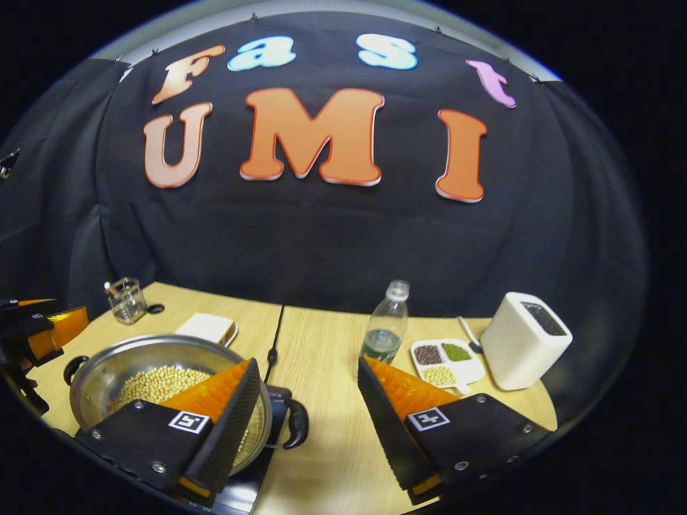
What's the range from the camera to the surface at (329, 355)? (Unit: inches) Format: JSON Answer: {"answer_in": 15.9}
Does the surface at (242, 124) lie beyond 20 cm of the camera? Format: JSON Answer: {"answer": true}
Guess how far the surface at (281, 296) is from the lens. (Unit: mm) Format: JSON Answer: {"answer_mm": 635}
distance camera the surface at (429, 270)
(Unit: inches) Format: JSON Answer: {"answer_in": 23.9}
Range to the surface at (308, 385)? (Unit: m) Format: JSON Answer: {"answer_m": 0.319}
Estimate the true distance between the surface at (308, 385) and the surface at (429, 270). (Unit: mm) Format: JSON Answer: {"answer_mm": 455}
